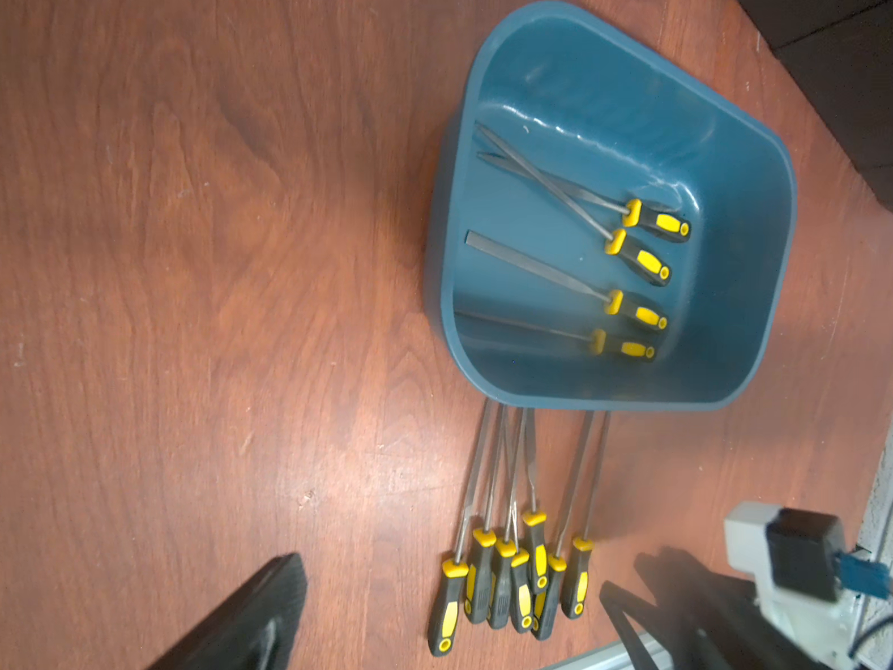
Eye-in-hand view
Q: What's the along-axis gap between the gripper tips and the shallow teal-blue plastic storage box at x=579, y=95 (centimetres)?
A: The shallow teal-blue plastic storage box at x=579, y=95 is 18.8 cm ahead.
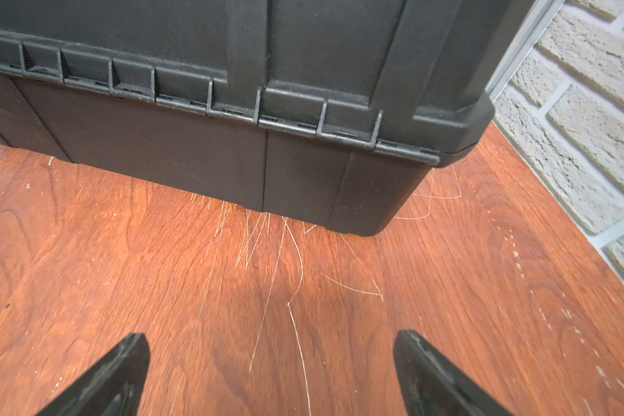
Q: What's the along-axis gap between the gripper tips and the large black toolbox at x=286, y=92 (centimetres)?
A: The large black toolbox at x=286, y=92 is 7.3 cm ahead.
